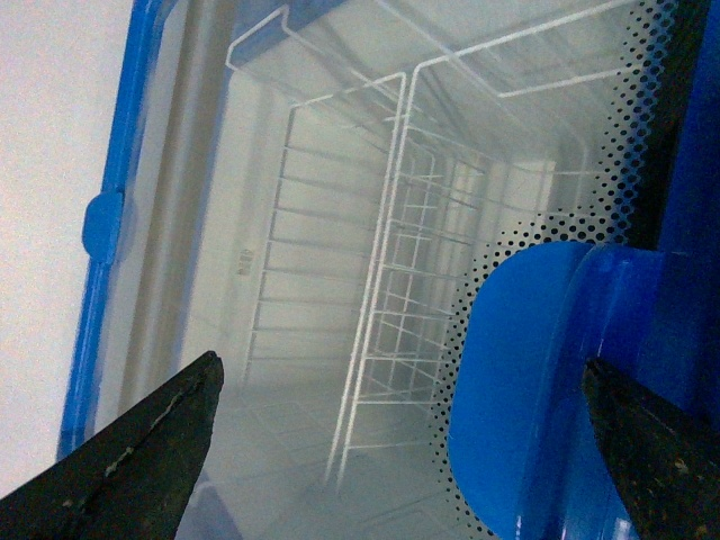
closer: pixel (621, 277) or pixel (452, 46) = pixel (621, 277)
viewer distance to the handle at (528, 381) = 11.0 cm
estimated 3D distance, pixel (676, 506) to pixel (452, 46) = 30.1 cm
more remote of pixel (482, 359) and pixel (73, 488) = pixel (482, 359)
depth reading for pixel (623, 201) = 11.9 cm
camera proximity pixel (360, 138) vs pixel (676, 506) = pixel (676, 506)
